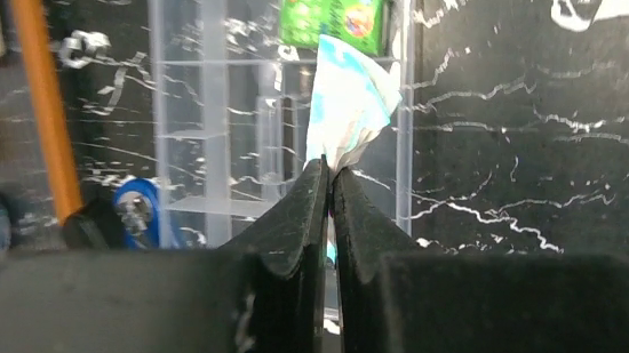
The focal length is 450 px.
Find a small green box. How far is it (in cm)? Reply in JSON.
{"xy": [349, 14], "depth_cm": 23.6}
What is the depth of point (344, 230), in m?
0.092
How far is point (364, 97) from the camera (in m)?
0.128
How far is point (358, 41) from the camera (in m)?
0.238
